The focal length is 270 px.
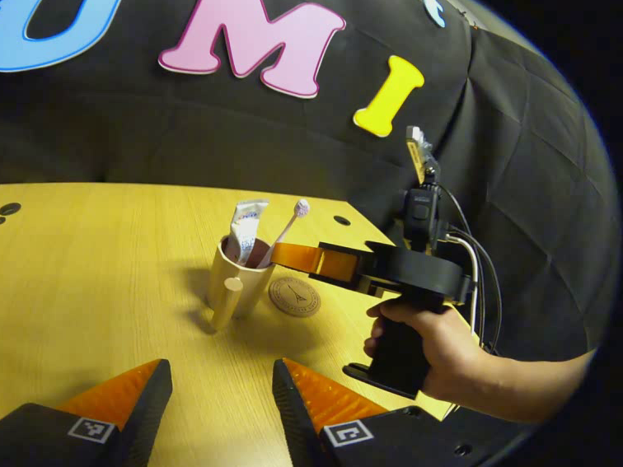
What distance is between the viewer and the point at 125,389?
0.08 m

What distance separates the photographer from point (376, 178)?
0.86m

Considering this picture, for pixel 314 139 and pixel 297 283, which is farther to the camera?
pixel 314 139

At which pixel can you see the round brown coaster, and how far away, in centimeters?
[295, 296], 42.2 centimeters

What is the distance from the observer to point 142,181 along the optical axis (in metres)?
0.50

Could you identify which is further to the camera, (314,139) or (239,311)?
(314,139)

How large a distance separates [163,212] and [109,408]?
491mm

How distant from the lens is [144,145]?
443 millimetres

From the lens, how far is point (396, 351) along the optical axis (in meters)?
0.21

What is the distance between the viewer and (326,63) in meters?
0.49

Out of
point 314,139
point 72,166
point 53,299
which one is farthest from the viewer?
point 314,139

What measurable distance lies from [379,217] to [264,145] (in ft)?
1.98

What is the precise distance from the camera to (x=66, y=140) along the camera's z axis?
12.85 inches

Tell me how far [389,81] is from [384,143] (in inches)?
8.74

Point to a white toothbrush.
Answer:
(289, 224)

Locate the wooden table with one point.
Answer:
(63,300)

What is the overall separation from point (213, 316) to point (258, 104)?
0.48 meters

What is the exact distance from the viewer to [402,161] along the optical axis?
0.85 meters

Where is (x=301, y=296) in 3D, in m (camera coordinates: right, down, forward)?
(-0.014, 0.117, 0.431)

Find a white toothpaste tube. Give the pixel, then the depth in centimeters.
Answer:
(245, 224), 31.3 centimeters

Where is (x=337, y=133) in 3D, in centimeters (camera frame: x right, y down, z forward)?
(8.5, -29.5, 65.4)

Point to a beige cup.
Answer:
[242,281]
